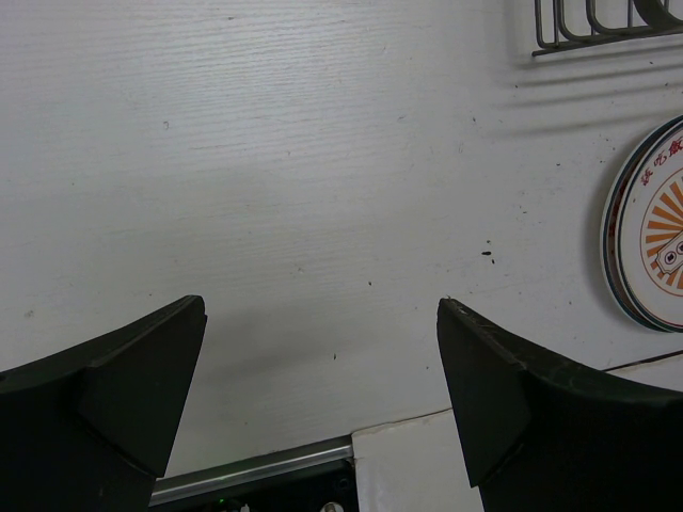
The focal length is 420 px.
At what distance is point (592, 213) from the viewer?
0.330 metres

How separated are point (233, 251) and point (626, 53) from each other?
326 mm

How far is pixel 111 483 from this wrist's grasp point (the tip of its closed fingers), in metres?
0.080

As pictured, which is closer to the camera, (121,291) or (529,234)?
(121,291)

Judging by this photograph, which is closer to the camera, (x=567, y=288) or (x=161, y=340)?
(x=161, y=340)

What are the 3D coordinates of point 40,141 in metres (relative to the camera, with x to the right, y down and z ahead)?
(-0.168, -0.068, 0.238)

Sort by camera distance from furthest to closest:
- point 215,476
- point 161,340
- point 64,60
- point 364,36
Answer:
point 215,476 → point 364,36 → point 64,60 → point 161,340

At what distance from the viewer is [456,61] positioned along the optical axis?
28.4cm

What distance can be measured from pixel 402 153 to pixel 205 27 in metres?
0.146

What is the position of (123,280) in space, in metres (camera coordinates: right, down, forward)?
(-0.131, 0.012, 0.261)

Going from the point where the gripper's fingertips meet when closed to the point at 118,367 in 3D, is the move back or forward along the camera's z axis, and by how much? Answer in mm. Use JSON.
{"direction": "back", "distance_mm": 57}

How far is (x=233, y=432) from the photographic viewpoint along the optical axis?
295 millimetres

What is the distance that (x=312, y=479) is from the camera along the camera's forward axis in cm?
31.4

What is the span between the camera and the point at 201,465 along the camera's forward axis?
294 millimetres

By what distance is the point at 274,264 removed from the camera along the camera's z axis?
28.1 cm

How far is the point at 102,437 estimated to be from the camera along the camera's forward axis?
3.41 inches

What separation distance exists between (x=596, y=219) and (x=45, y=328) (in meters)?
0.402

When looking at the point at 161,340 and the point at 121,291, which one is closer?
the point at 161,340

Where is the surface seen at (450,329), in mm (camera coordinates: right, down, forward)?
(37, 22, 132)

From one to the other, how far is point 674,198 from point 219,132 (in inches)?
14.23

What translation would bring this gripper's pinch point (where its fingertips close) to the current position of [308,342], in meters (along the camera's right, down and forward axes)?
(-0.012, 0.042, 0.146)

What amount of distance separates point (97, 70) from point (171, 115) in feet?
0.149

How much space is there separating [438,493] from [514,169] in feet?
0.870

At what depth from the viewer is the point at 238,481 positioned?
30.1cm

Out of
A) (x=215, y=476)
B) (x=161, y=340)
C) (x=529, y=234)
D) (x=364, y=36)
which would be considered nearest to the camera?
(x=161, y=340)

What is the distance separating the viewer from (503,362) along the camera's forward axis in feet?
0.295

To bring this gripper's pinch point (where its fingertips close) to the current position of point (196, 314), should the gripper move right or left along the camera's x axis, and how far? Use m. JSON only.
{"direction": "left", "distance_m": 0.042}
